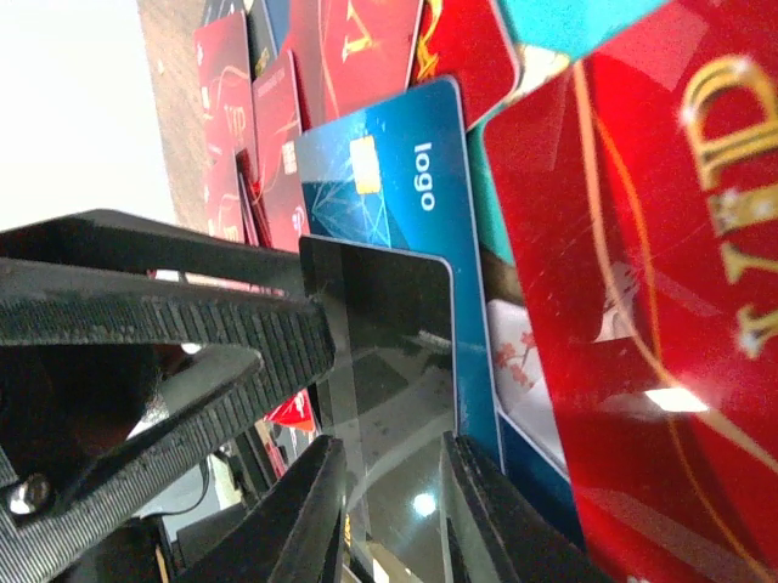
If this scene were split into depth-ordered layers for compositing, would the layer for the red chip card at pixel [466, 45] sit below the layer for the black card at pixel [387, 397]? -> No.
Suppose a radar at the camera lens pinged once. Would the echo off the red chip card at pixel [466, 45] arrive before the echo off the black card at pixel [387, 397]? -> Yes.
